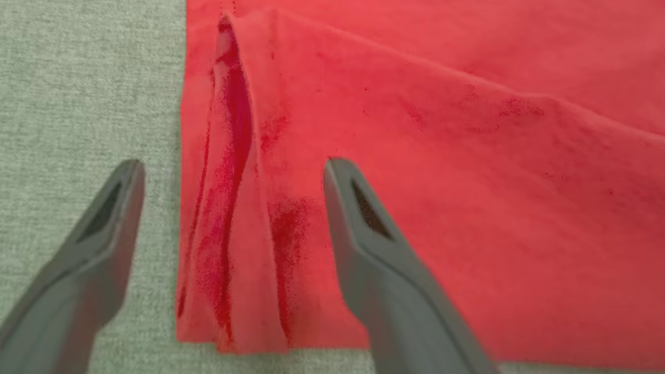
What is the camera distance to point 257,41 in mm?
131

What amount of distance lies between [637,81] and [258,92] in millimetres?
150

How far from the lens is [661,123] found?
0.633 feet

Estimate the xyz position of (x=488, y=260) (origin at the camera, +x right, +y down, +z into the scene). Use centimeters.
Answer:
(4.0, 1.8, 14.4)

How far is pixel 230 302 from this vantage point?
4.43 inches

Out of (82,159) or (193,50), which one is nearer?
(82,159)

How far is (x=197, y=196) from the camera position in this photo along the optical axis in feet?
0.40

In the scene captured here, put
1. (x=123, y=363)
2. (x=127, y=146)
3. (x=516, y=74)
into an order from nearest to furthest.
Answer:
1. (x=123, y=363)
2. (x=127, y=146)
3. (x=516, y=74)

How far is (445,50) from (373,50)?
0.127ft

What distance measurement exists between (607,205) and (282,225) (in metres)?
0.10

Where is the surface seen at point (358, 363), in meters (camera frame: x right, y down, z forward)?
(0.005, 0.041, 0.127)

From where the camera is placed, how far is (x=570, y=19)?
0.21 m

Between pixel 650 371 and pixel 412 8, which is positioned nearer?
pixel 650 371

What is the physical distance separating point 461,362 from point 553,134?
111 mm

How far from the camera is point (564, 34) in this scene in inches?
8.04

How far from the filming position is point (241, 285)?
0.367 ft

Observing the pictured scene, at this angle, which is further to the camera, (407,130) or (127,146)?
(407,130)

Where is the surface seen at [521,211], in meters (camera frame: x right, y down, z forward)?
(0.051, 0.006, 0.154)

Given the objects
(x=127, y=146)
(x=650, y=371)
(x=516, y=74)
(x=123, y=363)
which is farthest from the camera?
(x=516, y=74)

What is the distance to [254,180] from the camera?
117 mm

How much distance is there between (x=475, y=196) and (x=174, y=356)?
0.301ft

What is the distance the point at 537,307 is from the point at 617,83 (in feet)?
0.33

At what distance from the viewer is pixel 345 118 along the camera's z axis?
144 millimetres
